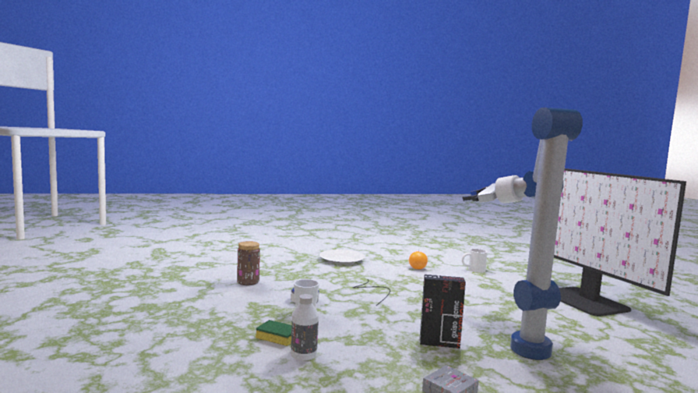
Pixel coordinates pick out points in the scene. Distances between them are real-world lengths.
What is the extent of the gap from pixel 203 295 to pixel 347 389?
2.100 ft

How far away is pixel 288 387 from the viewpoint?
895 mm

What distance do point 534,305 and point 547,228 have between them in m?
0.18

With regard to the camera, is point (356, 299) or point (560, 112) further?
point (356, 299)

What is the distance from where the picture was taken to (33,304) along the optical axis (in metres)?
1.24

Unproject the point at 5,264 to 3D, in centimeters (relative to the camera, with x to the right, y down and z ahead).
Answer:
(-118.7, 23.5, 156.3)

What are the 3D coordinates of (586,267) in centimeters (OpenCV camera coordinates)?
(76.6, 23.0, 145.8)

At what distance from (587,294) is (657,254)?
0.924 ft

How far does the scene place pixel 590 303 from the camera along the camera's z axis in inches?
56.13

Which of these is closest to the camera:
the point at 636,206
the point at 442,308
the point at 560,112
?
the point at 560,112

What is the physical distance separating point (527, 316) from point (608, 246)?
0.51 meters

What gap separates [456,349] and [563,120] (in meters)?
0.58

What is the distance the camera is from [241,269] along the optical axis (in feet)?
4.79

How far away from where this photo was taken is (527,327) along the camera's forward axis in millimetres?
1073

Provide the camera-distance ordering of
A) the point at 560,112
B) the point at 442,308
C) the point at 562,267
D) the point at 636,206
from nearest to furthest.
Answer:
the point at 560,112 → the point at 442,308 → the point at 636,206 → the point at 562,267

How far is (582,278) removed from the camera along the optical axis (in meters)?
1.49

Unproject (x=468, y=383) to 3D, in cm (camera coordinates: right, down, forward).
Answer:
(23.5, 36.6, 88.8)

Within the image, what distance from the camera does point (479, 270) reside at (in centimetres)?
174.1

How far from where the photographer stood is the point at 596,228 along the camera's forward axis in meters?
1.42

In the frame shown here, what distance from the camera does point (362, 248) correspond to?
6.659 feet

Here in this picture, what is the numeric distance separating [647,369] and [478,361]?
1.276 ft

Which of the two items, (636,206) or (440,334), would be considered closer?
(440,334)
